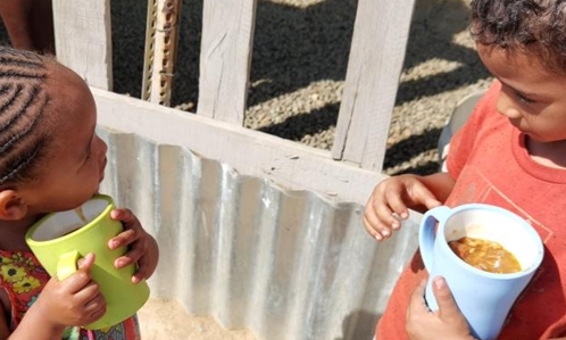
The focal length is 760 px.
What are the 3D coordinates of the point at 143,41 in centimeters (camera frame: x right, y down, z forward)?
(-74, -68, 408)

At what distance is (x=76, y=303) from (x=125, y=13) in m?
3.19

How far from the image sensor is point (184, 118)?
2605 mm

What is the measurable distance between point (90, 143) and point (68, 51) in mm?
1277

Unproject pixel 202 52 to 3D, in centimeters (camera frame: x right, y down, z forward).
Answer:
(-26, -37, 245)

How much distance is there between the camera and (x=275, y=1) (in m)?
4.54

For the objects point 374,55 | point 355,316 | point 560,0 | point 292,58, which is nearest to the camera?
point 560,0

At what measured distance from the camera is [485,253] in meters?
1.41

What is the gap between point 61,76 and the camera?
138cm

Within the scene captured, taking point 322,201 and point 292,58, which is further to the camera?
point 292,58

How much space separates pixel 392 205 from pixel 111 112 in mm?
1333

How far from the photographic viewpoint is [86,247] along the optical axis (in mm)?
1356

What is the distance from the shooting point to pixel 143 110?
8.69 feet

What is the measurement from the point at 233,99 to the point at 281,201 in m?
0.37

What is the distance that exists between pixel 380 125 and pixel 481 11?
107cm

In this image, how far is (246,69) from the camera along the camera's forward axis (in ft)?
8.04

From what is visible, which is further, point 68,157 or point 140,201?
point 140,201

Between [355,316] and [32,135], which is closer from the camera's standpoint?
[32,135]

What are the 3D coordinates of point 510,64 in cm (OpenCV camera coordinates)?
(39, -18, 131)

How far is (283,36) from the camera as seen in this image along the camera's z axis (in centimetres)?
423

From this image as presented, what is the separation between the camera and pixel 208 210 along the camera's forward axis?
2673 mm

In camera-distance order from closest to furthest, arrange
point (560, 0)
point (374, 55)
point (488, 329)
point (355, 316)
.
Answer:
point (560, 0), point (488, 329), point (374, 55), point (355, 316)

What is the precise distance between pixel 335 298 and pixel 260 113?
1.27 meters
